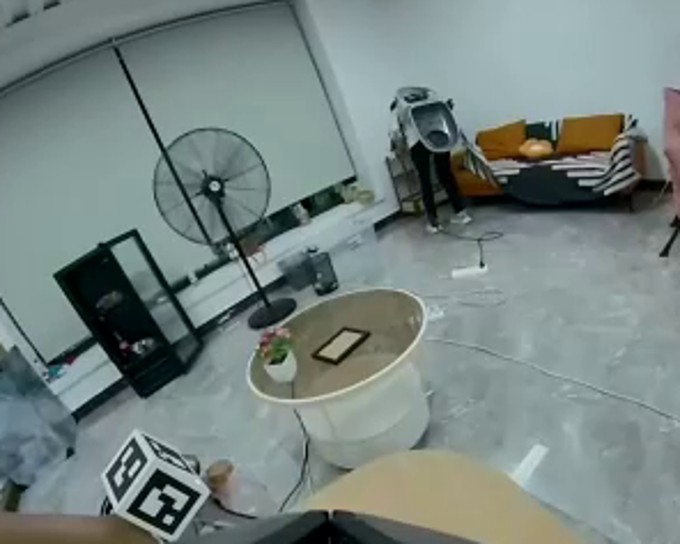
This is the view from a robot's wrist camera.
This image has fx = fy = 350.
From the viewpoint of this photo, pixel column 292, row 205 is 3.49 m away.
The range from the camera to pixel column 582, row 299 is 1.49 m.
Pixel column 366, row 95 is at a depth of 3.62 m.
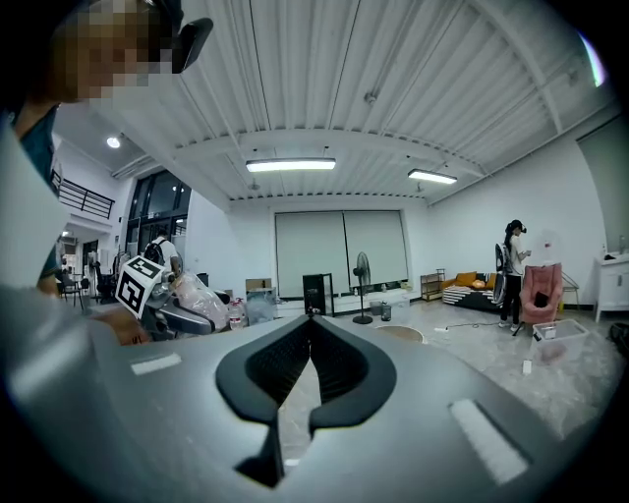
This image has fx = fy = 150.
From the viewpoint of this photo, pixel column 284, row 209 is 3.53 m away.
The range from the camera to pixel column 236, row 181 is 2.57 m.
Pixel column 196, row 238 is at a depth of 3.28 m.
